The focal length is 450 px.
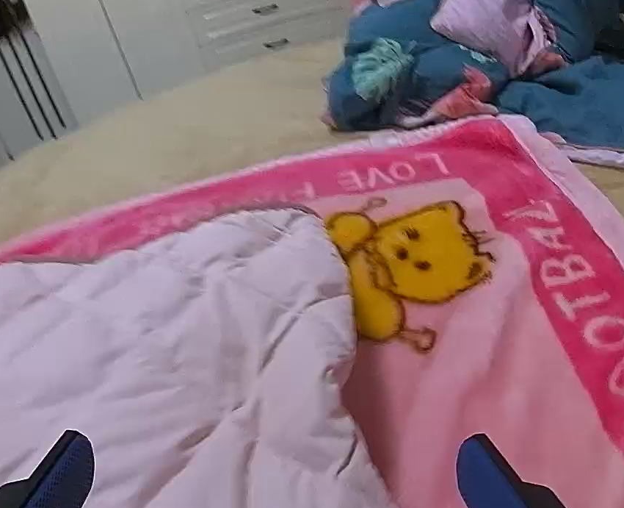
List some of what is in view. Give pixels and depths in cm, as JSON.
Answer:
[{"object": "pale pink quilted garment", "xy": [133, 381], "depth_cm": 20.8}, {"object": "pink blanket", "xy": [573, 345], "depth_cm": 26.5}]

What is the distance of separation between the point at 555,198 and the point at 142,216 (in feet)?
1.630

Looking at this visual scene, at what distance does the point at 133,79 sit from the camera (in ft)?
7.340

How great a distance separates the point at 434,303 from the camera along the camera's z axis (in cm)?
32.8

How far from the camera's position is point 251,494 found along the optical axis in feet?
0.521

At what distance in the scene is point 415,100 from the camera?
2.101ft

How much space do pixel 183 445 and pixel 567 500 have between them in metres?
0.199

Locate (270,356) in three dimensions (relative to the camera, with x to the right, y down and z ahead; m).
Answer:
(-0.020, 0.051, 0.219)

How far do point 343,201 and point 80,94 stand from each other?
2.337 m

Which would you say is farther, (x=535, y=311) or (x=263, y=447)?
(x=535, y=311)

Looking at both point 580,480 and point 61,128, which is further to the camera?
point 61,128

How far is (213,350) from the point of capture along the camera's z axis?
225 mm

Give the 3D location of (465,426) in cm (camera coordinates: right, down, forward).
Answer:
(9.1, 9.7, 23.7)

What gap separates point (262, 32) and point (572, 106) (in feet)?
6.863

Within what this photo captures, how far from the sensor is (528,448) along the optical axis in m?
0.216

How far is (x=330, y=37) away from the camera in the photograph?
2330mm

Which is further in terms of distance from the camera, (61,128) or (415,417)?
(61,128)

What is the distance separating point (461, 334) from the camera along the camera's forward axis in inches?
11.52
